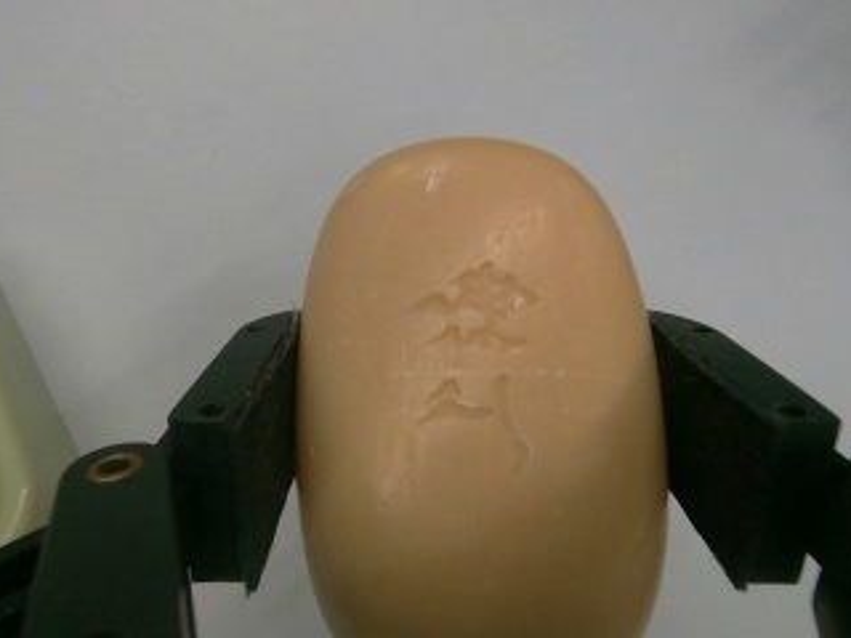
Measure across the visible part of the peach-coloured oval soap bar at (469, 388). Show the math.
Actual span ≈ 5.1 cm
Endpoints: (299, 388), (658, 388)
Span in the image = 658 - 299 = 359 px
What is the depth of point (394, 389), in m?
0.07
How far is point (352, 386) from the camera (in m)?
0.07
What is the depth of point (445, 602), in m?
0.07
